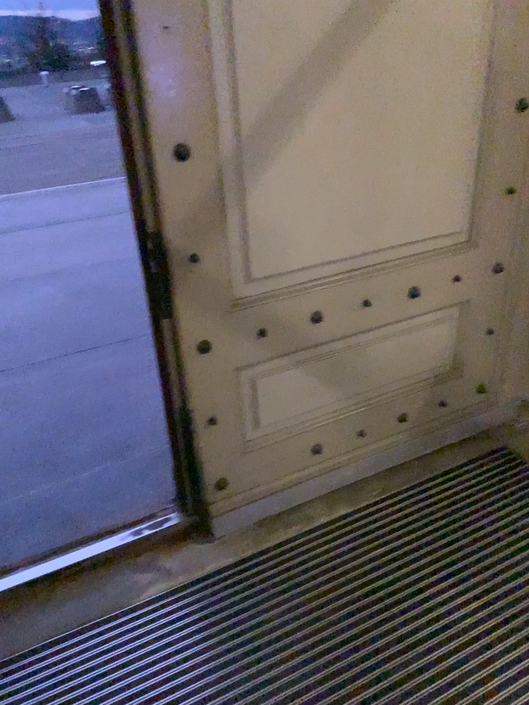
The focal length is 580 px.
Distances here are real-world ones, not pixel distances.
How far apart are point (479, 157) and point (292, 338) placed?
814 millimetres

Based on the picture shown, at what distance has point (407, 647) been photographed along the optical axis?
1562 millimetres

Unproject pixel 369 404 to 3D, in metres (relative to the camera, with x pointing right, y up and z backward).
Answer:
(0.37, -0.21, -2.06)

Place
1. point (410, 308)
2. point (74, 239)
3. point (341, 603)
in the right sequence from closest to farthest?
1. point (341, 603)
2. point (410, 308)
3. point (74, 239)

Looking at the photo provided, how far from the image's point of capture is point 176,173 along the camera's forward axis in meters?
1.41

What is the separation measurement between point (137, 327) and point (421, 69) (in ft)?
7.21

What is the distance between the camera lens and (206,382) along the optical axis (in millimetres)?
1703

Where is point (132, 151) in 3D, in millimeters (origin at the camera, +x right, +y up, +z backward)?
(-318, 469, -1416)

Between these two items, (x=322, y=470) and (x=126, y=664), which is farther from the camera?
(x=322, y=470)

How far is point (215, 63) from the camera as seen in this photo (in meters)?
1.37

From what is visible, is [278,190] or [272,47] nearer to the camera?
[272,47]

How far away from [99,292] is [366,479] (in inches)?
94.9

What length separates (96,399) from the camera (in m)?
2.68

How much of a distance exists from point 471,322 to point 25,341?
2.40m

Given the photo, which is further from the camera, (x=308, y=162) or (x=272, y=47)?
(x=308, y=162)

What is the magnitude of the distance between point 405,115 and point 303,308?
0.61 m

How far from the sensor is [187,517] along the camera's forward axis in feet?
6.36

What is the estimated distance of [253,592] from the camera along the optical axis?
175 cm

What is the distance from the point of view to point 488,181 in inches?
73.7

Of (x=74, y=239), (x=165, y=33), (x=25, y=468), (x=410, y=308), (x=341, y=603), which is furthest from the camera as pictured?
(x=74, y=239)

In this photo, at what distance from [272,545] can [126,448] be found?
2.49ft

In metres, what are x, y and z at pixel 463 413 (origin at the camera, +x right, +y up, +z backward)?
(0.78, -0.27, -2.28)

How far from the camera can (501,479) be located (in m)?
2.11
